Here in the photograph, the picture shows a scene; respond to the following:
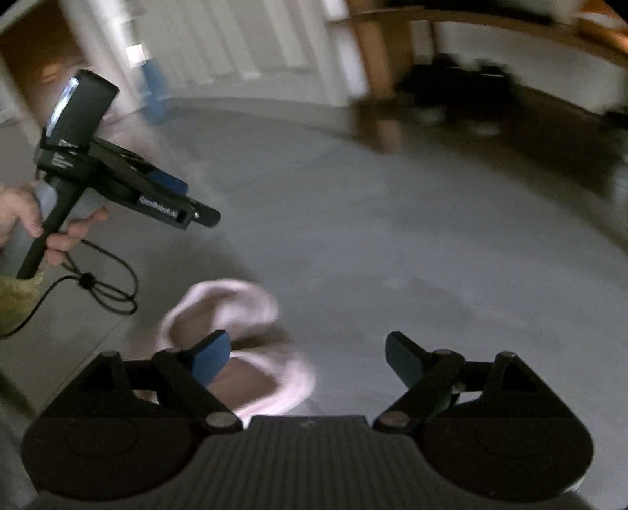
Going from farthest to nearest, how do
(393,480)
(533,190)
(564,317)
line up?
1. (533,190)
2. (564,317)
3. (393,480)

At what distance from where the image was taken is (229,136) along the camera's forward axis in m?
0.79

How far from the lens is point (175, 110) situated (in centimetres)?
140.5

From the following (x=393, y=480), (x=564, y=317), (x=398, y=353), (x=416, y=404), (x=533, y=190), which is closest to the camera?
(x=393, y=480)

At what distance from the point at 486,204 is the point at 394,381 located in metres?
0.28

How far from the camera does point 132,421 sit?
49 millimetres

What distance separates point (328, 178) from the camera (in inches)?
20.11

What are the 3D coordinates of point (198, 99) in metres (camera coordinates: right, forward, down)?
(-0.507, 1.070, -0.732)

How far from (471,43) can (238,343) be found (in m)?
0.86

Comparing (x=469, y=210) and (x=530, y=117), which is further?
(x=530, y=117)

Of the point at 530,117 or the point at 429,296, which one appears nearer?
the point at 429,296

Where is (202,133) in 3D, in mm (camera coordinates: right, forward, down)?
(-389, 903, -463)

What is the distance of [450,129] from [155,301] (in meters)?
0.65

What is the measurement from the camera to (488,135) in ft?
1.55

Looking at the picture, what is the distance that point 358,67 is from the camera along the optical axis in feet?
1.68

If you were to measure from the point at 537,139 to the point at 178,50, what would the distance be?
1.20m

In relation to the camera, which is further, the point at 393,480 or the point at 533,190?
the point at 533,190

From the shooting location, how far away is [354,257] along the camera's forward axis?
0.38m

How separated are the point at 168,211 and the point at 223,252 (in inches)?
7.95

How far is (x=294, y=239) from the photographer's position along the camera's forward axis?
436mm

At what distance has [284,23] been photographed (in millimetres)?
449

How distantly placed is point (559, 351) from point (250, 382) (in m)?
0.34

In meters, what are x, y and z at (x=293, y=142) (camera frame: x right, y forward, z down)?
(-0.048, 0.636, -0.284)
